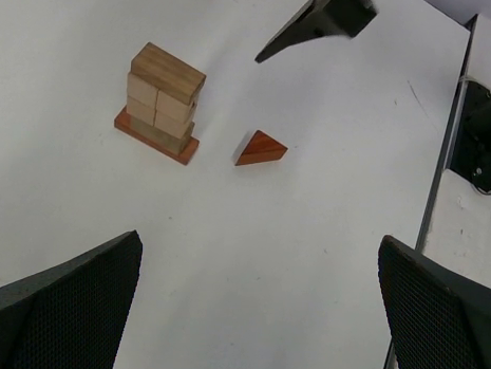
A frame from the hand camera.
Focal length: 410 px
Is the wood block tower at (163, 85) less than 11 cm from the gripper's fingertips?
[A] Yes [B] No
B
